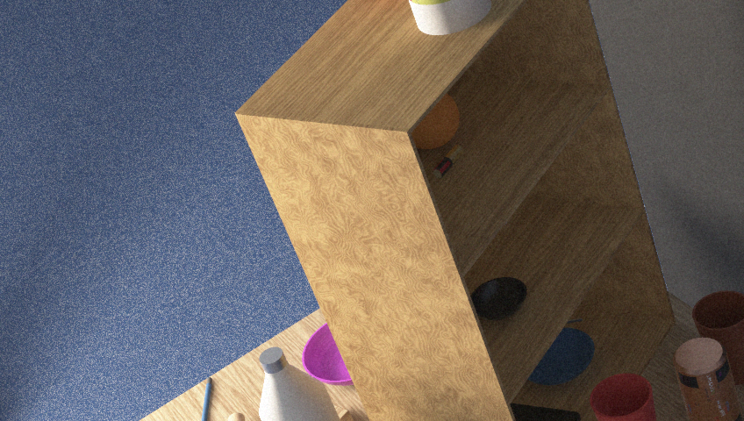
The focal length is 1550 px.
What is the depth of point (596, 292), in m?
2.194
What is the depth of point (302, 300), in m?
4.030
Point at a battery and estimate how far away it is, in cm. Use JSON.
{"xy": [447, 161], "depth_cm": 188.0}
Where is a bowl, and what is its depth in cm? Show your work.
Pixel: (564, 358)
Opposite edges: (549, 384), (584, 333)
Span in pixels = √((584 − 549)² + (384 − 333)²) = 62 px
Real span ≈ 8.9 cm
Depth = focal length × real span ÷ span in pixels = 1550 × 8.9 ÷ 62 = 222.5 cm
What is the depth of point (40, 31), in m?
5.946
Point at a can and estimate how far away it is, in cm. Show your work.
Pixel: (706, 381)
Opposite edges: (680, 389), (731, 376)
Span in pixels = √((731 − 680)² + (389 − 376)²) = 53 px
Real span ≈ 6.4 cm
Depth = focal length × real span ÷ span in pixels = 1550 × 6.4 ÷ 53 = 187.2 cm
